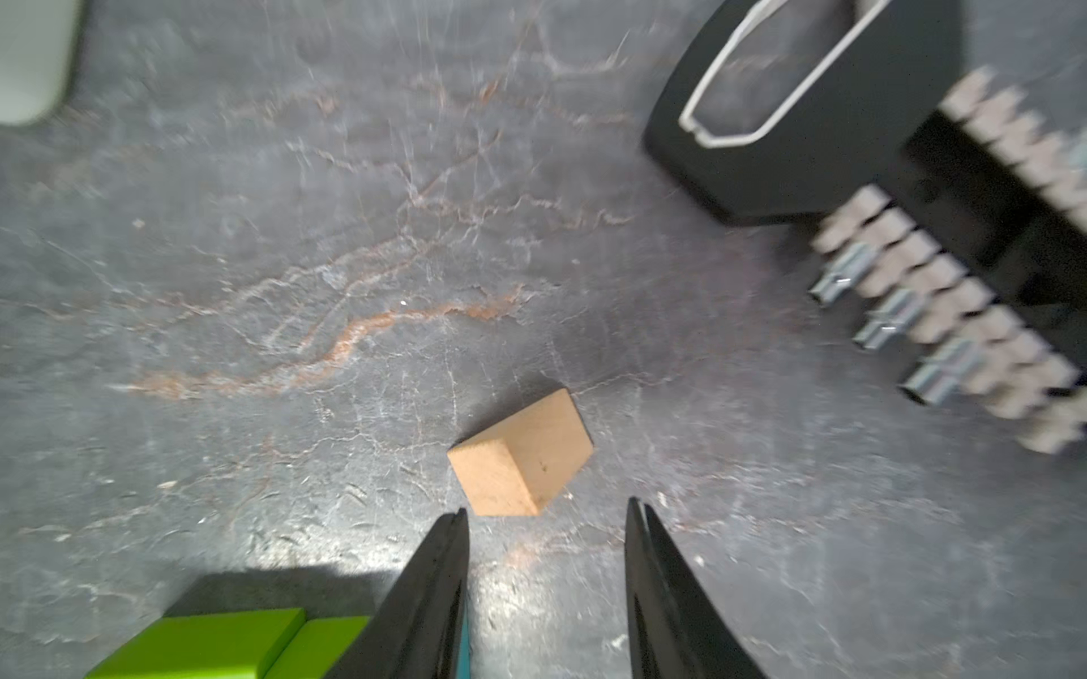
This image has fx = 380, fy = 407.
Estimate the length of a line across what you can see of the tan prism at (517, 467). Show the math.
Physical size ≈ 5.5 cm
Edges: (466, 496), (586, 430)
Size in the image = √((586 − 466)² + (496 − 430)²) = 137 px
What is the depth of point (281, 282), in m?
0.16
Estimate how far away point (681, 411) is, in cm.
16.7
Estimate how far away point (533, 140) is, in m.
0.17
